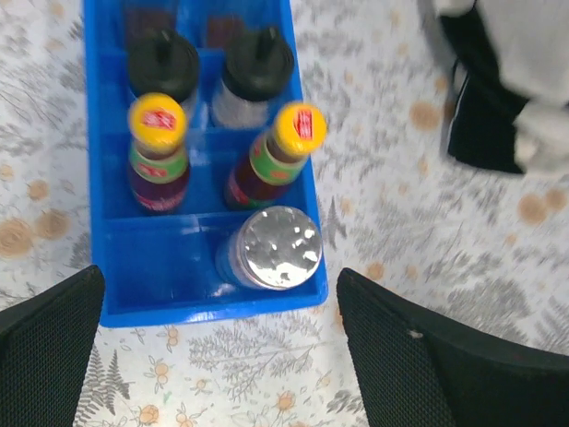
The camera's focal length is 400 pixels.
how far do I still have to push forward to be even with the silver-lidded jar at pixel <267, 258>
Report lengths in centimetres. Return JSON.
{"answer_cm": 7.5}

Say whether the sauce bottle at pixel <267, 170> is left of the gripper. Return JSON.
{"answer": false}

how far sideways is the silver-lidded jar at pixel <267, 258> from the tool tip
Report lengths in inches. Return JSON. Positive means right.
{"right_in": 1.2}

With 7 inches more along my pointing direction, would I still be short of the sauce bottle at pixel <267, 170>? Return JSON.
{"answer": false}

